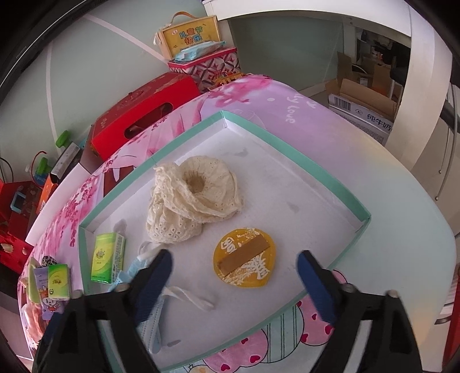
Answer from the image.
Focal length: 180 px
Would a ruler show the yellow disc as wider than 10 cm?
No.
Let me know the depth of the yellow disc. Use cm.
About 13 cm.
